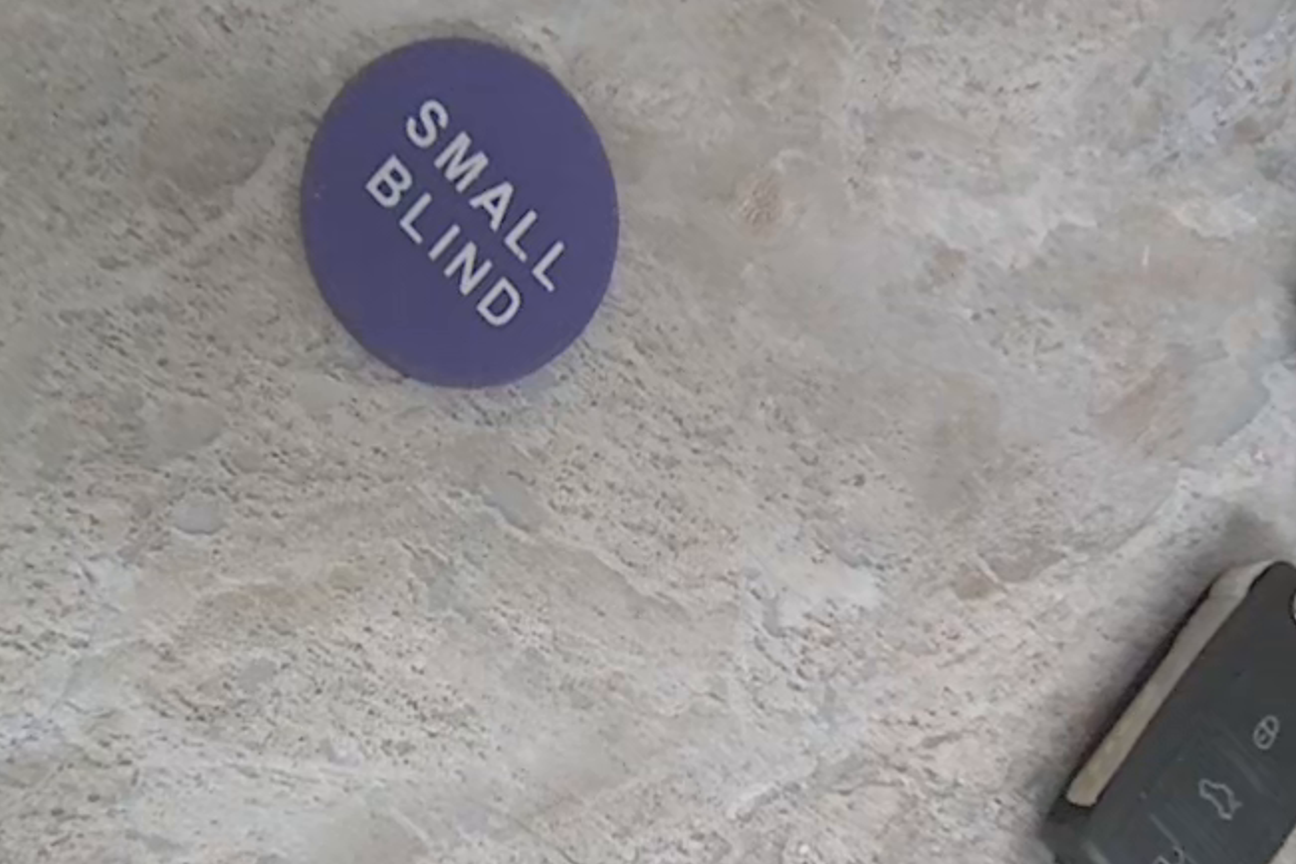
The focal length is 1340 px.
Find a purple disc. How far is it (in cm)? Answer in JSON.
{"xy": [458, 172], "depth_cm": 19.3}
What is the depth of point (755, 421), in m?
0.21
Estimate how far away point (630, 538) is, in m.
0.20
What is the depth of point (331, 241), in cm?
19.0
